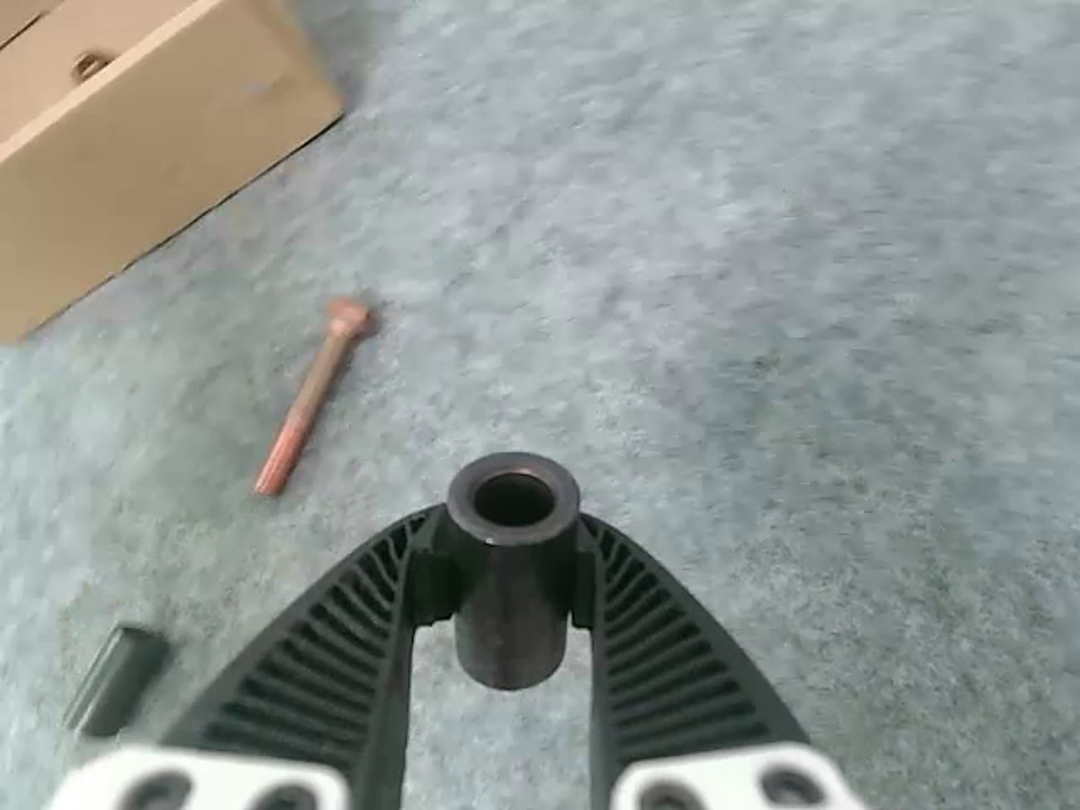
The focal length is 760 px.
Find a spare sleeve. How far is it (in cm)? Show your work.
Location: (117, 680)
Edges: (82, 740), (150, 627)
Size in pixels = √((150 − 82)² + (740 − 627)²) = 132 px
Physical size ≈ 4.3 cm
Depth = focal length × physical size / size in pixels = 760 × 4.3 / 132 = 24.8 cm
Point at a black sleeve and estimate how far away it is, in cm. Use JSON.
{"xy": [510, 566], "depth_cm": 11.0}
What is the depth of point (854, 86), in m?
0.247
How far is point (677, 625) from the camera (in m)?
0.099
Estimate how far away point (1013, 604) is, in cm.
19.3
